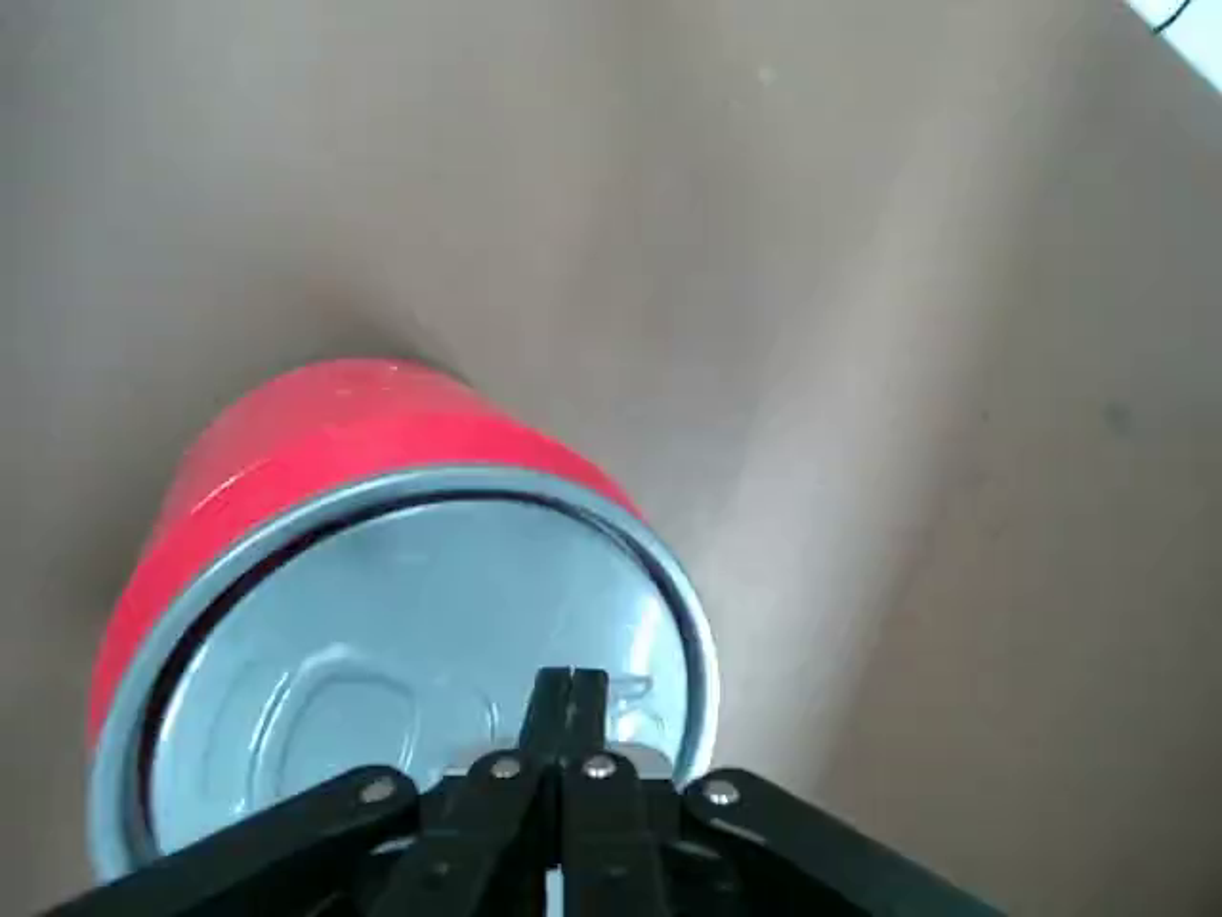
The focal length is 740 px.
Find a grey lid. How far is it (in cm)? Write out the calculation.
Pixel: (392, 644)
Endpoints: (171, 693), (697, 611)
Size in the image = √((697 − 171)² + (693 − 611)²) = 532 px
Physical size ≈ 14.0 cm
Depth = focal length × physical size ÷ size in the image = 740 × 14.0 ÷ 532 = 19.5 cm
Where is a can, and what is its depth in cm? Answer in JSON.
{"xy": [371, 554], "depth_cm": 18.6}
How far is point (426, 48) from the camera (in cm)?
34.9
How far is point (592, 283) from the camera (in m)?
0.408
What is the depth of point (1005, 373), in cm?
55.2
